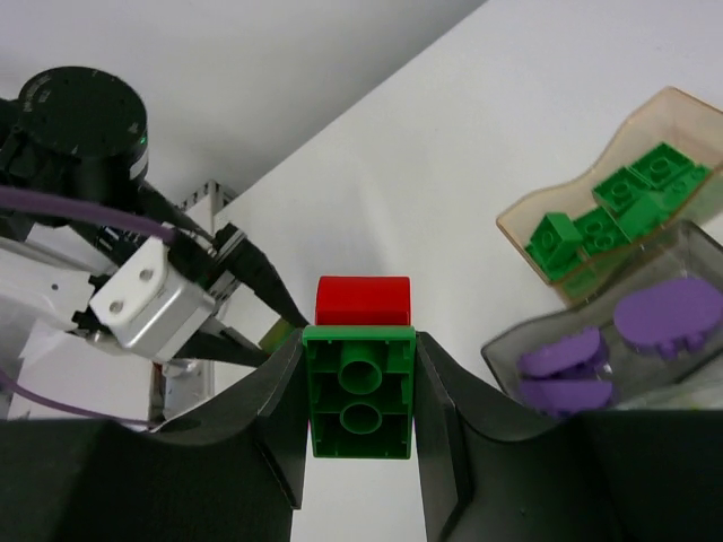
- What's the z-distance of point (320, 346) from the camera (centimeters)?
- It's about 13.3 cm away.
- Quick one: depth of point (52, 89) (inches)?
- About 8.9 in from the camera.
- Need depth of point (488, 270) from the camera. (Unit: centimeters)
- Approximately 42.2 cm.
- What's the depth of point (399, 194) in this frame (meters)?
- Looks like 0.535 m.
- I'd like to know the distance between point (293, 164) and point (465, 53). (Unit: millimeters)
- Best guess: 300 mm.
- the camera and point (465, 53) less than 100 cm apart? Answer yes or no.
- Yes.
